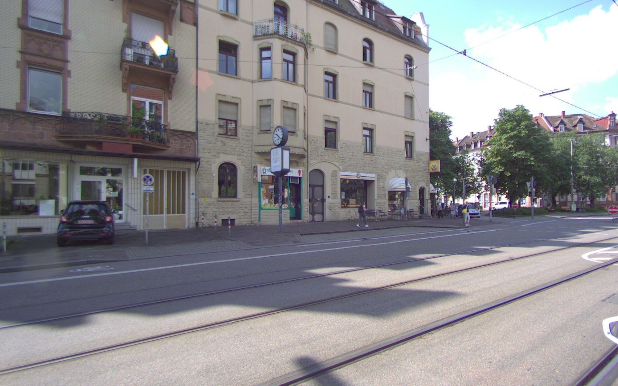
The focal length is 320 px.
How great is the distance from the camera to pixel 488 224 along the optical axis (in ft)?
69.8

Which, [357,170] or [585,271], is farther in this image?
[357,170]

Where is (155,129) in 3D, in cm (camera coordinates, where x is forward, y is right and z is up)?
(1658, -813, 333)

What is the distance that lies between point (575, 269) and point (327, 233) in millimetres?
10495

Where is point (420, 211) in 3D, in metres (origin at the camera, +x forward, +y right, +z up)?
(28.74, 9.87, -1.41)

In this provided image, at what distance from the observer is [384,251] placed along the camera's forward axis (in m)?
9.84

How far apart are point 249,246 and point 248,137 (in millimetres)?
9186

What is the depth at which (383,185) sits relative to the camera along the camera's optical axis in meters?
26.1

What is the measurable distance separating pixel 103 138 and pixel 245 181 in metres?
7.43

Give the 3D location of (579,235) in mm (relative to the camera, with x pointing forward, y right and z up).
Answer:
(13215, 11192, -1620)

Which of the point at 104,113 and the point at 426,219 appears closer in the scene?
the point at 104,113

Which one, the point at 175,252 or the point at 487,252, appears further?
the point at 175,252

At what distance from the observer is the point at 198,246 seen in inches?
459

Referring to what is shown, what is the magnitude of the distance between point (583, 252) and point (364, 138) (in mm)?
17780

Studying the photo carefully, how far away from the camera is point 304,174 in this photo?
70.6 ft

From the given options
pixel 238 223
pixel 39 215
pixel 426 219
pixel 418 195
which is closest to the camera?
pixel 39 215

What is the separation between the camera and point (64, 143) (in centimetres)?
1417

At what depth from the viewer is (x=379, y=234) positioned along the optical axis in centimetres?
1625

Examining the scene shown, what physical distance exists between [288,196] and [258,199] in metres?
2.57

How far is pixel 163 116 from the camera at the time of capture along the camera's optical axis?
16.6m

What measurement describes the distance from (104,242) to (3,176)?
9.23m

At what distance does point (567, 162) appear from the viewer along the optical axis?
145ft

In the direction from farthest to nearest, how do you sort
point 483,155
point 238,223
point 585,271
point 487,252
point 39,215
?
point 483,155 > point 238,223 > point 39,215 > point 487,252 > point 585,271
